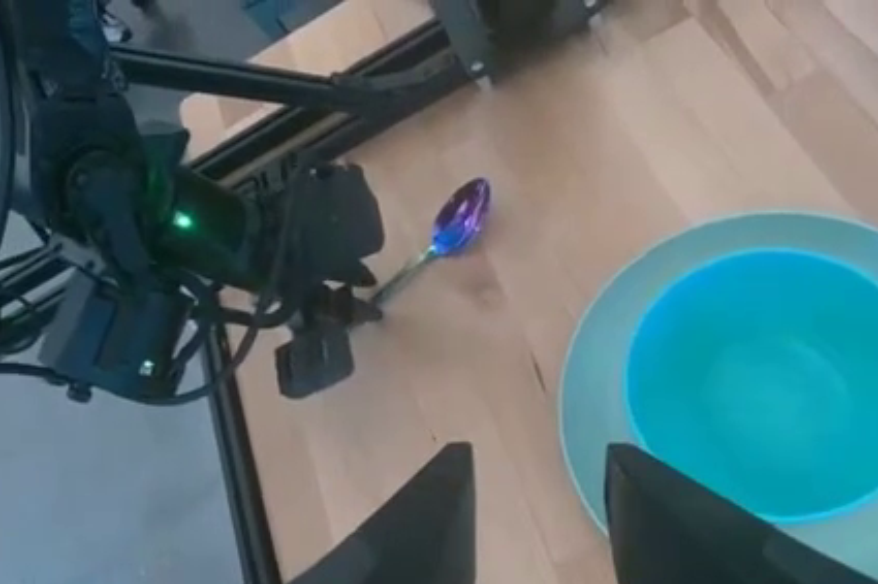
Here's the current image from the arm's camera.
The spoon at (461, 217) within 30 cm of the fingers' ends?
No
